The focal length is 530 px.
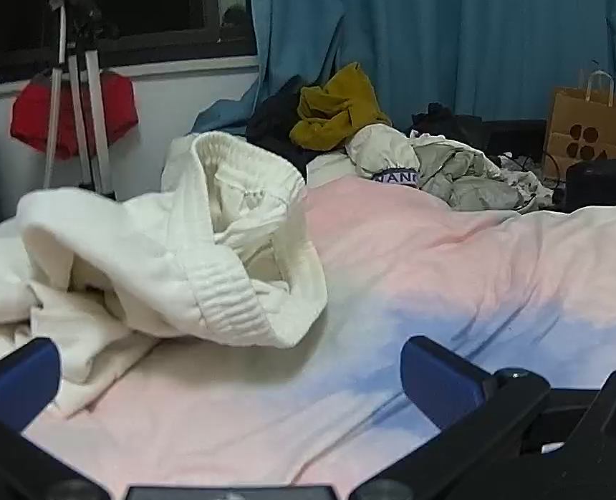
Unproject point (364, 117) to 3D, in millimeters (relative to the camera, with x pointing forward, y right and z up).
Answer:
(1182, 132, 299)

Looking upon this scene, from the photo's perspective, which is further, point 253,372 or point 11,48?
point 11,48

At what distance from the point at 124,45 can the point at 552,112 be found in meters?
1.38

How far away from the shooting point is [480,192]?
3.679ft

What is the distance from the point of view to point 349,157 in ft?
3.89

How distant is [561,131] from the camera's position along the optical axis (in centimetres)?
146.0

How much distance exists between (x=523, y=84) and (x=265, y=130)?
94.6 centimetres

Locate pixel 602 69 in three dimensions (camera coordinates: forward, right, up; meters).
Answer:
(1.677, 1.117, 0.642)

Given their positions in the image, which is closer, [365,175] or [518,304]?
[518,304]

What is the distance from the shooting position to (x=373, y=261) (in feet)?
1.68

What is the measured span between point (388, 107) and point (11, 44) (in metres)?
1.30

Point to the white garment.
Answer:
(137, 266)

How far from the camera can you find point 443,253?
519 millimetres

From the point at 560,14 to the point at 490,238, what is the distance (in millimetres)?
1474

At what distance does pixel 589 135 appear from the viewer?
56.03 inches

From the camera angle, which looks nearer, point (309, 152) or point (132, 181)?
point (309, 152)

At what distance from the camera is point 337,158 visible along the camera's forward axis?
1192 mm

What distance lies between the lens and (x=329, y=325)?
17.49 inches
